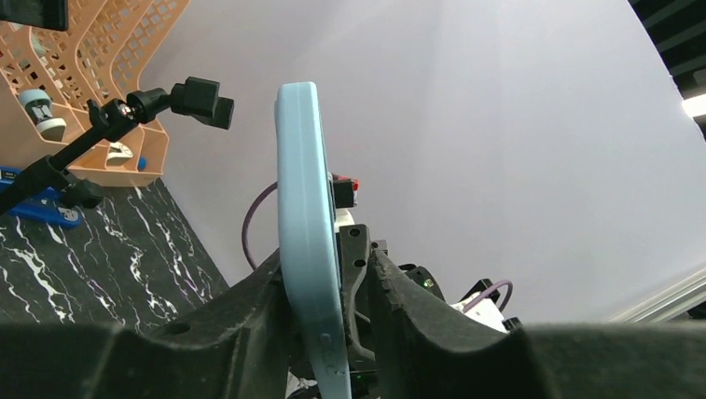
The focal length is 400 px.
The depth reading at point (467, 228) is eighty-two centimetres.
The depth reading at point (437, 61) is eighty-one centimetres.
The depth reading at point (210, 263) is eighty centimetres.
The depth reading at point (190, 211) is eighty-four centimetres.
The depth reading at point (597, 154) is eighty centimetres.
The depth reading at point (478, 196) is eighty-two centimetres.
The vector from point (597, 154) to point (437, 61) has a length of thirty-six centimetres.
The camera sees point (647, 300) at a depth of eighty centimetres.
